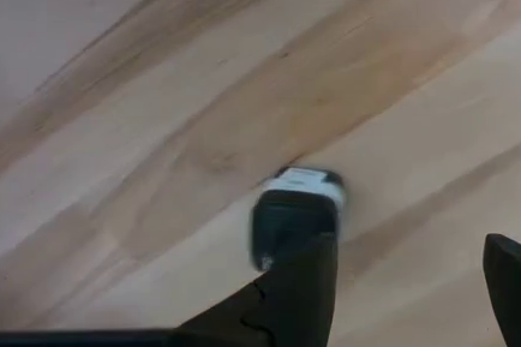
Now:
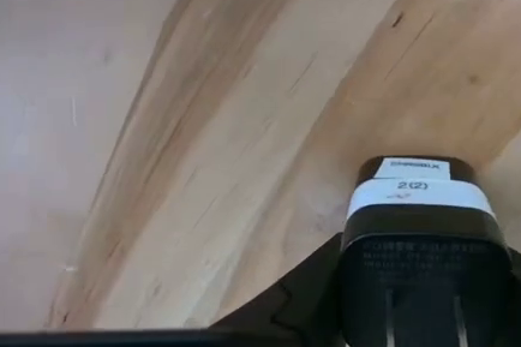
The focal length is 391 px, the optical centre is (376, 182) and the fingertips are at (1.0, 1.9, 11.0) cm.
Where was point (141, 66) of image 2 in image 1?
[112, 18]
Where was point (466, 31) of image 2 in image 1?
[322, 74]
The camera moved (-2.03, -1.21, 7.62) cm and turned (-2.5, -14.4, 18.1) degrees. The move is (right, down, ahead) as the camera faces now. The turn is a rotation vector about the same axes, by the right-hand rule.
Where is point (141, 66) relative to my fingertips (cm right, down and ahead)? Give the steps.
Same point in image 1: (112, 18)
Lens distortion: small
Corrected for the turn = (112, 18) rotated by (2.5, 14.4, -18.1) degrees = (199, 87)
Parallax in x = 199 − 141 = 58 px
Pixels from centre = 199 − 376 = -177 px
Depth = (focal length × move right − pixels from centre × move ahead) / parallax = (391 × (-2.03) − (-177) × 7.62) / 58 = (-793.73 − (-1348.74)) / 58 = 555.01 / 58 = 9.6 cm
Right of the camera = (x − centre x) × depth / focal length = (141 − 376) × 9.6 / 391 = -5.8 cm
Down from the camera = (y − centre y) × depth / focal length = (66 − 182) × 9.6 / 391 = -2.8 cm
Offset = (right, down, depth) − fingertips = (-5.8, -2.8, 9.6) − (1.0, 1.9, 11.0) = (-6.8, -4.7, -1.4) cm
Between the fingers? no
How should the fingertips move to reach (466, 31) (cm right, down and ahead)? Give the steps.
Same point in image 1: (322, 74)
Lens distortion: small
Corrected for the turn = (322, 74) rotated by (2.5, 14.4, -18.1) degrees = (385, 64)
Parallax in x = 385 − 466 = -81 px
Pixels from centre = 385 − 376 = 9 px
Depth = (focal length × move right − pixels from centre × move ahead) / parallax = (391 × (-2.03) − 9 × 7.62) / (-81) = (-793.73 − 68.58) / (-81) = -862.31 / (-81) = 10.6 cm
Right of the camera = (x − centre x) × depth / focal length = (466 − 376) × 10.6 / 391 = 2.4 cm
Down from the camera = (y − centre y) × depth / focal length = (31 − 182) × 10.6 / 391 = -4.1 cm
Offset = (right, down, depth) − fingertips = (2.4, -4.1, 10.6) − (1.0, 1.9, 11.0) = (1.4, -6.0, -0.4) cm
Between the fingers? no
